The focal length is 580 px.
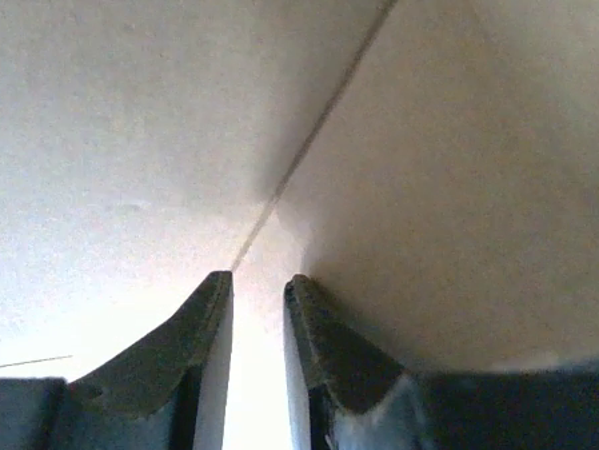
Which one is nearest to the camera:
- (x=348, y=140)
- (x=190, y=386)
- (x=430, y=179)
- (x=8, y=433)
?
(x=8, y=433)

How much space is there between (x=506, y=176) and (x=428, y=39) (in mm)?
26

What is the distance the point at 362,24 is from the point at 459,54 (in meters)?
0.026

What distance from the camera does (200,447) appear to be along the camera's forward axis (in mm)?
84

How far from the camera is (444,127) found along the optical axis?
3.81 inches

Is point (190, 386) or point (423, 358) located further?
point (423, 358)

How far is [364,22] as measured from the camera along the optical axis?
0.353 feet

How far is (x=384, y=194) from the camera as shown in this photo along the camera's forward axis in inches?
4.56

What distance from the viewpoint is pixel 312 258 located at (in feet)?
0.482

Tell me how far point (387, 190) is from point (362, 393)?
5.0cm

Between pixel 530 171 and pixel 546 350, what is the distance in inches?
1.05

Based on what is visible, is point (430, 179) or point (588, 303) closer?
point (588, 303)

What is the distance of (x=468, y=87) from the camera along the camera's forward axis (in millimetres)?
90

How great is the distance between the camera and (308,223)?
14.6 centimetres

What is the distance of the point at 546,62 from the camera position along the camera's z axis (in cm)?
7.6

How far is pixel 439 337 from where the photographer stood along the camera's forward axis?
10.9cm

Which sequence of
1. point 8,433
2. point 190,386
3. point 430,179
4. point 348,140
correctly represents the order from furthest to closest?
point 348,140 → point 430,179 → point 190,386 → point 8,433

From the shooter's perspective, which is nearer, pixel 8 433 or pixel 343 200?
pixel 8 433

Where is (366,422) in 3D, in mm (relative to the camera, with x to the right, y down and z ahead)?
(5, 15, 43)

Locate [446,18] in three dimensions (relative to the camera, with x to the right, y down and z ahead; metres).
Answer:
(0.023, -0.032, 0.090)

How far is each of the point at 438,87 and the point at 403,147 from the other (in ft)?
0.049

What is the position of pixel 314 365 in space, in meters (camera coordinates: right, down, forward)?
(0.002, 0.021, 0.087)

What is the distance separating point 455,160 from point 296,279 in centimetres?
5.6
